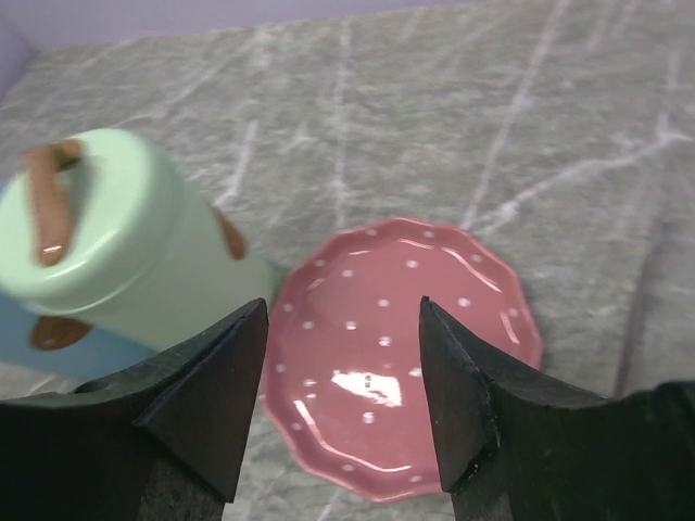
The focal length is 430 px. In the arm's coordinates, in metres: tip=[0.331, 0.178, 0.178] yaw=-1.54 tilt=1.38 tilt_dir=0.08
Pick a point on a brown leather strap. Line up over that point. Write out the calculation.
Brown leather strap: pixel (47, 160)
Spot straight below the gripper: (416, 396)
Error right in the image ≈ -0.150 m
Error up in the image ≈ 0.089 m
Image right, in the arm's axes = (cos(yaw), sin(yaw)) = (cos(-1.54), sin(-1.54)) = (0.031, -1.000)
Image up, in the arm's axes = (-sin(yaw), cos(yaw)) = (1.000, 0.031)
Move = error right * image right + error up * image up = -0.150 * (0.031, -1.000) + 0.089 * (1.000, 0.031) = (0.084, 0.153) m
Target = tip + move = (0.331, 0.178) + (0.084, 0.153) = (0.415, 0.331) m
Distance to move = sqrt(0.084^2 + 0.153^2) = 0.175 m
Lined up already (within 0.02 m)? 0.175 >= 0.02, so no
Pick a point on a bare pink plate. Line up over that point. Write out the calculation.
Bare pink plate: pixel (345, 402)
Spot straight below the gripper: (416, 396)
Error right in the image ≈ -0.050 m
Error up in the image ≈ -0.001 m
Image right, in the arm's axes = (cos(yaw), sin(yaw)) = (cos(-1.54), sin(-1.54)) = (0.031, -1.000)
Image up, in the arm's axes = (-sin(yaw), cos(yaw)) = (1.000, 0.031)
Move = error right * image right + error up * image up = -0.050 * (0.031, -1.000) + (-0.001) * (1.000, 0.031) = (-0.003, 0.050) m
Target = tip + move = (0.331, 0.178) + (-0.003, 0.050) = (0.328, 0.228) m
Distance to move = sqrt((-0.003)^2 + 0.050^2) = 0.050 m
Lined up already (within 0.02 m)? 0.050 >= 0.02, so no
